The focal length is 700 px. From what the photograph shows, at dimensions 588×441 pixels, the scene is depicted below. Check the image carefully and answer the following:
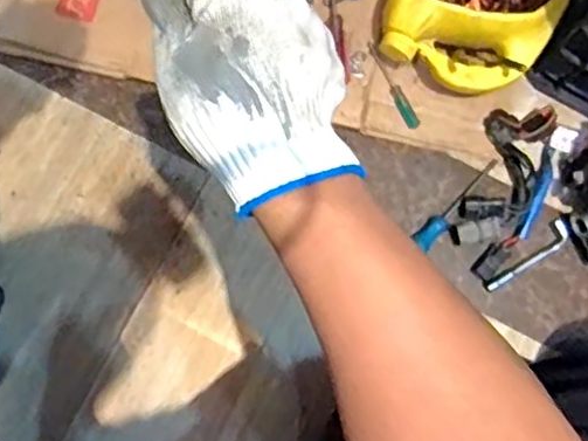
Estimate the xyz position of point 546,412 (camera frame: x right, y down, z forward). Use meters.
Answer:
(0.096, 0.073, 0.276)

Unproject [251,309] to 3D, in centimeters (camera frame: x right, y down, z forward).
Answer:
(-4.8, 9.9, 79.4)

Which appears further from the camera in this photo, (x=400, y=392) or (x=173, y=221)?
(x=173, y=221)

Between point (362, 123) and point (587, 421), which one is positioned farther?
point (362, 123)

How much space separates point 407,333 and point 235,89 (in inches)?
4.92

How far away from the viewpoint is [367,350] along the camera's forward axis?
29.4cm

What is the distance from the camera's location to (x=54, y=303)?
0.78 m

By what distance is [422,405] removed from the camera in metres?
0.28

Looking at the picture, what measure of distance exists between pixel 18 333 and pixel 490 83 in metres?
0.60

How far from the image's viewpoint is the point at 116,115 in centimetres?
82.9

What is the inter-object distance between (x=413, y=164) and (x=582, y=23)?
0.777 feet

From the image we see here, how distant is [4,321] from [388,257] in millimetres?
601

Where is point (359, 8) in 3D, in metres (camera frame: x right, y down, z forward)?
(0.081, -0.263, 0.854)

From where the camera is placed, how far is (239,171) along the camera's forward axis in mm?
311

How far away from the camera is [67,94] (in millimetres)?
829

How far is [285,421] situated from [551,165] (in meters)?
0.43

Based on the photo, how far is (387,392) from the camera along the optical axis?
28.7 cm

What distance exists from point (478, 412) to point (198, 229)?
56.6 cm

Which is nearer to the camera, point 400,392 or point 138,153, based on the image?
point 400,392

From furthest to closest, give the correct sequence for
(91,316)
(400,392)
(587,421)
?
(91,316) → (587,421) → (400,392)

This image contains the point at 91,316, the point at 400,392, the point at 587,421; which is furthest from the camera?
the point at 91,316

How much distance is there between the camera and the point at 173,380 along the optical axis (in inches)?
30.59

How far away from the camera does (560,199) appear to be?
84.6 centimetres
